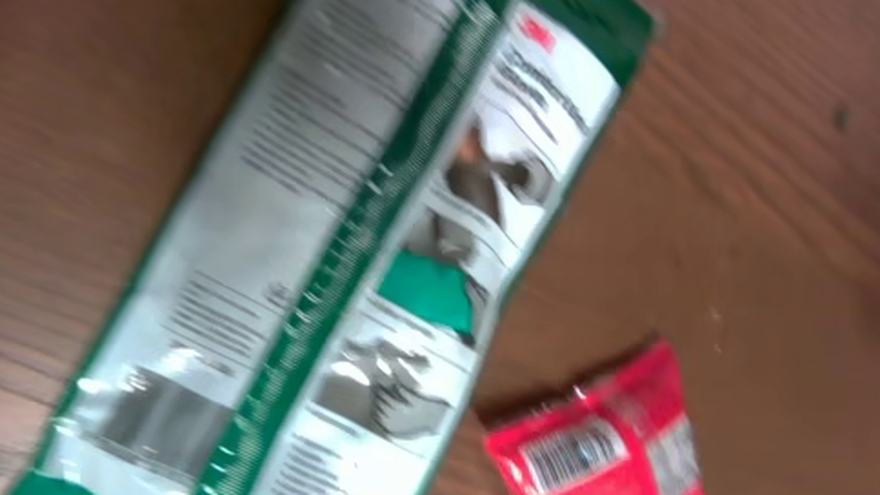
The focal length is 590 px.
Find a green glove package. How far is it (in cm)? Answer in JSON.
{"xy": [264, 403], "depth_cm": 21.7}
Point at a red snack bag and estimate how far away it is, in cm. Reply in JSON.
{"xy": [595, 459], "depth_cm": 24.7}
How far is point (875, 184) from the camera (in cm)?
34.1
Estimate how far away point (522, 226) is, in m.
0.245
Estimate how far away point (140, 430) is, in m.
0.205
